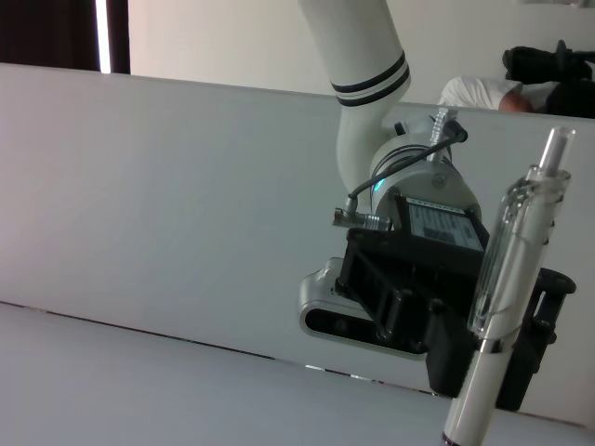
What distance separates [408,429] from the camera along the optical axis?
2.468 ft

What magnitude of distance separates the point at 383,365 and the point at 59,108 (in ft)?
2.005

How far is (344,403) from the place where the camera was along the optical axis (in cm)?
79.2

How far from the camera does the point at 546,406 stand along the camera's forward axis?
30.70 inches

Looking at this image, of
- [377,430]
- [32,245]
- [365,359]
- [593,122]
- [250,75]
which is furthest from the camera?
[250,75]

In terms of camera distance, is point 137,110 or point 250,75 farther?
point 250,75

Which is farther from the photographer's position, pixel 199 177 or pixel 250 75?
pixel 250 75

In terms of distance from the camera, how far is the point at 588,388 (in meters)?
0.754

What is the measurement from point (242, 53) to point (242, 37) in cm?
5.2

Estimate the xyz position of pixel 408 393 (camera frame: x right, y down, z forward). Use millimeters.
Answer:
(170, 244, 826)

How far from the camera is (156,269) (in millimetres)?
894

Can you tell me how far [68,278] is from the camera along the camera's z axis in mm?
948

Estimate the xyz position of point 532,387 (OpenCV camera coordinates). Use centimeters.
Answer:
(32.8, 22.2, 77.8)

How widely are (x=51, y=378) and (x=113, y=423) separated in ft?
0.447

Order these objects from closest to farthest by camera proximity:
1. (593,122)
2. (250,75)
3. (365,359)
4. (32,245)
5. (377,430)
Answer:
(593,122) → (377,430) → (365,359) → (32,245) → (250,75)

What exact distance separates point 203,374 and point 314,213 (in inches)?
11.35

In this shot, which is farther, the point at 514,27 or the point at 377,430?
the point at 514,27

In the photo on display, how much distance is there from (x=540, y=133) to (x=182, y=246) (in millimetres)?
520

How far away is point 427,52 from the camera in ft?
7.256

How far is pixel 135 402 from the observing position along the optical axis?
29.88 inches

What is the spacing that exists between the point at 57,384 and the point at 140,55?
157.3cm

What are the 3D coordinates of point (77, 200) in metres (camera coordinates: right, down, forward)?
(-0.334, -0.039, 0.892)

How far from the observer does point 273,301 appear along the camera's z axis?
33.64 inches
